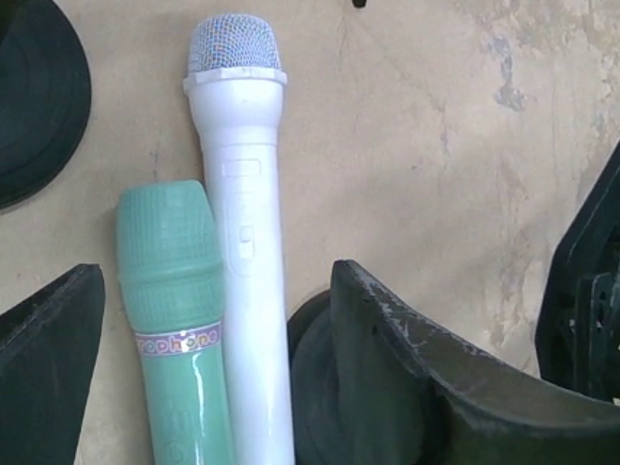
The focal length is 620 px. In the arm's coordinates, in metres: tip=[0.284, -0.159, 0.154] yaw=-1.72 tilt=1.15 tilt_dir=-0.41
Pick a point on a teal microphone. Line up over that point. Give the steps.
Teal microphone: pixel (171, 270)
Going straight down, the gripper lands at: (66, 297)
Gap right in the picture ~ 0.031 m
Gap up in the picture ~ 0.010 m
Picture right, in the arm's axes = (cos(yaw), sin(yaw)) = (cos(-1.72), sin(-1.72)) = (-0.149, -0.989)
Picture up, in the arm's axes = (-sin(yaw), cos(yaw)) = (0.989, -0.149)
Move = gap right * picture right + gap up * picture up = 0.031 * (-0.149, -0.989) + 0.010 * (0.989, -0.149) = (0.005, -0.032) m
Goal = tip + move = (0.284, -0.159) + (0.005, -0.032) = (0.289, -0.191) m
Length of the move = sqrt(0.005**2 + (-0.032)**2) = 0.032 m
Already lined up (within 0.02 m)? 0.032 >= 0.02, so no
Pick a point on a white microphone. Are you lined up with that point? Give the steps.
White microphone: pixel (235, 81)
Going straight down, the gripper lands at: (66, 297)
Gap right in the picture ~ 0.057 m
Gap up in the picture ~ 0.094 m
Picture right, in the arm's axes = (cos(yaw), sin(yaw)) = (cos(-1.72), sin(-1.72)) = (-0.149, -0.989)
Picture up, in the arm's axes = (-sin(yaw), cos(yaw)) = (0.989, -0.149)
Move = gap right * picture right + gap up * picture up = 0.057 * (-0.149, -0.989) + 0.094 * (0.989, -0.149) = (0.084, -0.070) m
Goal = tip + move = (0.284, -0.159) + (0.084, -0.070) = (0.368, -0.229) m
Length of the move = sqrt(0.084**2 + (-0.070)**2) = 0.109 m
Lined up (within 0.02 m)? 0.109 >= 0.02, so no
